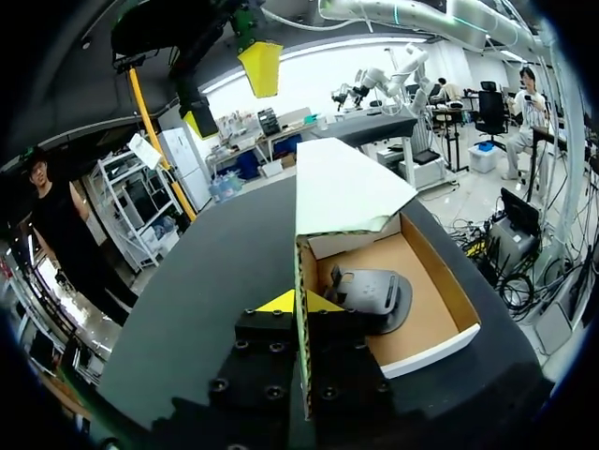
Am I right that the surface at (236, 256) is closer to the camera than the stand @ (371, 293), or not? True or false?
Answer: false
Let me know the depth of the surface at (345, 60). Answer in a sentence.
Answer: From the look of it, the surface at (345, 60) is 349 centimeters from the camera.
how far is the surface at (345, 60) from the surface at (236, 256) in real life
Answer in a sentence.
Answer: In the real scene, the surface at (236, 256) and the surface at (345, 60) are separated by 512 centimeters, point to point.
